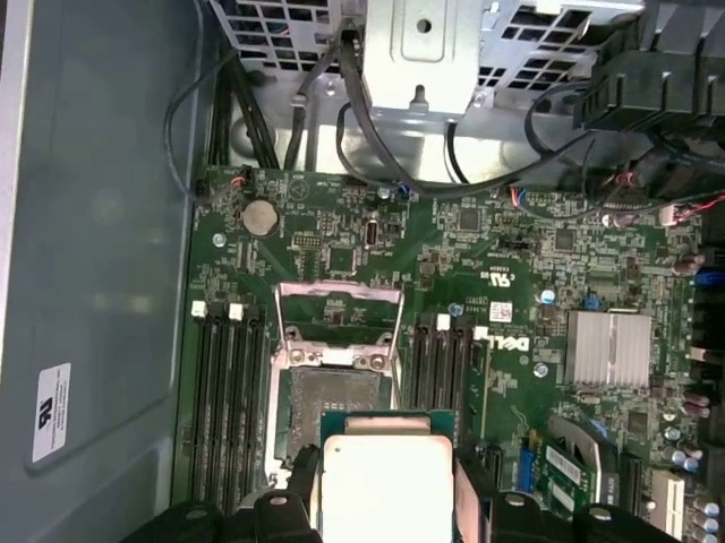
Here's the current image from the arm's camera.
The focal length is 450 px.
the spot at (694, 505) camera distance = 263mm
range to the spot at (546, 330) = 265mm
camera distance difference the spot at (466, 266) vs the spot at (397, 466) = 121mm
